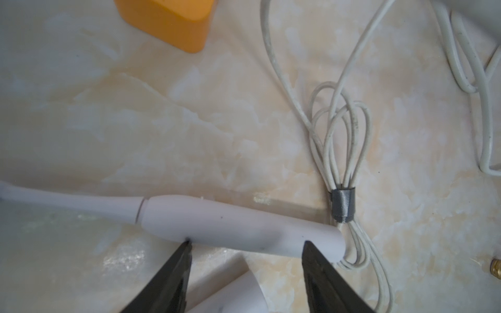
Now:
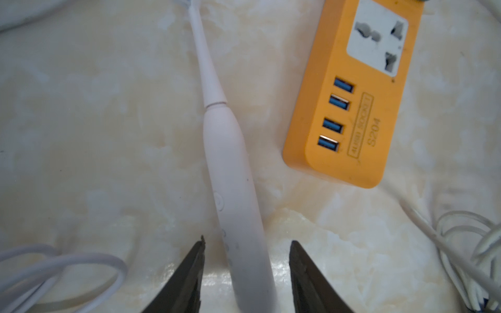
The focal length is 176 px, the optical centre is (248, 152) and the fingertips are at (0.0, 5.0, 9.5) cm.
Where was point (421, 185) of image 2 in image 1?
[293, 74]
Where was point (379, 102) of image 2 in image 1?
out of view
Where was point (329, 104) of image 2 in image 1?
out of view
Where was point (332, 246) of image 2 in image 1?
[189, 125]
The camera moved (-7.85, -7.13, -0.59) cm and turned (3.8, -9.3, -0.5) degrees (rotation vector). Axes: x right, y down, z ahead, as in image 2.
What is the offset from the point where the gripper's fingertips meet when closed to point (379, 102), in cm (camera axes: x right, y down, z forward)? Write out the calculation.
Same point in image 1: out of view, so can't triangulate
Depth by eye ≈ 9.4 cm
Right of the camera ≈ 7.0 cm
Down from the camera ≈ -2.5 cm
Offset = (right, down, depth) - fingertips = (7.0, -2.5, 9.4) - (0.0, 5.0, 9.5) = (7.0, -7.5, -0.1) cm
If I closed now, would that point be between the fingertips? no
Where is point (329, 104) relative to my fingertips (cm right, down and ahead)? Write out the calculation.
Same point in image 1: out of view, so can't triangulate
Depth by eye ≈ 8.9 cm
Right of the camera ≈ 4.2 cm
Down from the camera ≈ -2.3 cm
Offset = (right, down, depth) - fingertips = (4.2, -2.3, 8.9) - (0.0, 5.0, 9.5) = (4.2, -7.3, -0.6) cm
If I closed now, would that point be between the fingertips? no
